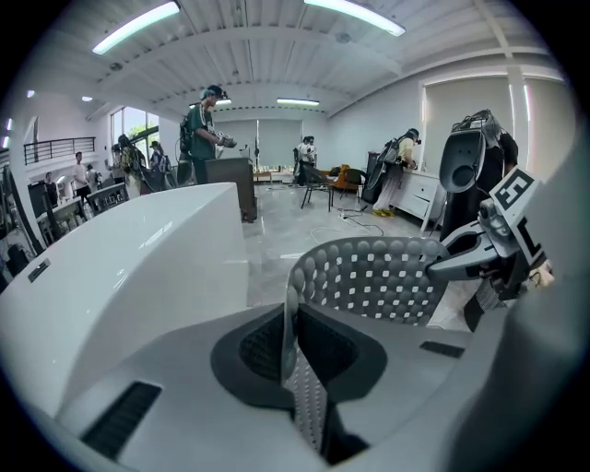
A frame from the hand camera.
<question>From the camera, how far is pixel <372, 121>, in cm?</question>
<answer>About 253.1cm</answer>
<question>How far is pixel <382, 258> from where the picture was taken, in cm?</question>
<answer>About 16.7cm</answer>
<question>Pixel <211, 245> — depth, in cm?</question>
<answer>About 33.4cm</answer>
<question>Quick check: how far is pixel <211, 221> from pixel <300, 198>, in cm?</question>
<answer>About 257.4cm</answer>
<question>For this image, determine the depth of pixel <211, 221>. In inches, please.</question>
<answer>About 13.4in</answer>
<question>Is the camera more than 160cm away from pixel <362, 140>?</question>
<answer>Yes</answer>
